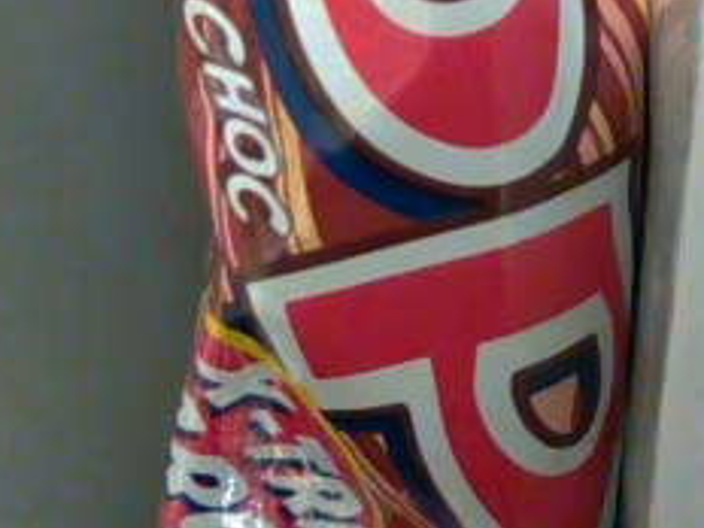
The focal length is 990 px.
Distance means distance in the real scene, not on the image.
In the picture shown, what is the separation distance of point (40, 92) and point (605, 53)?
49 mm

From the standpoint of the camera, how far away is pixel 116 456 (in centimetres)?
9.6

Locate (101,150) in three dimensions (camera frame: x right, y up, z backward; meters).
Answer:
(-0.021, 0.010, -0.090)

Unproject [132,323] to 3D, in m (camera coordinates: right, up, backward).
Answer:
(-0.019, -0.005, -0.094)

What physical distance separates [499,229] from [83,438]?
50 millimetres

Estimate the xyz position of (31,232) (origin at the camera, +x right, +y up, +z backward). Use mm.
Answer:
(-27, 3, -91)

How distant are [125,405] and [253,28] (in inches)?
1.73

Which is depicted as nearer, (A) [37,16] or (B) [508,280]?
(B) [508,280]

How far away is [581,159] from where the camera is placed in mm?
64

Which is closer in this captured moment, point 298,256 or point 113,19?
point 298,256

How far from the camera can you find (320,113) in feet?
0.210

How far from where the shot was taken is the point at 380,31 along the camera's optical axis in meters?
0.062

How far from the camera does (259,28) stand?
0.064m

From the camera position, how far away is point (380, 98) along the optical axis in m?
0.063

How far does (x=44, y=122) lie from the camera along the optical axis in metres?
0.089

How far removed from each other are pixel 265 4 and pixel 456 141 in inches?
0.58

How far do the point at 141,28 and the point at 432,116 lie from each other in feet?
0.115

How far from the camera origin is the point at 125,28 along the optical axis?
0.286 ft

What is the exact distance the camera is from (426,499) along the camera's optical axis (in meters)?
0.068
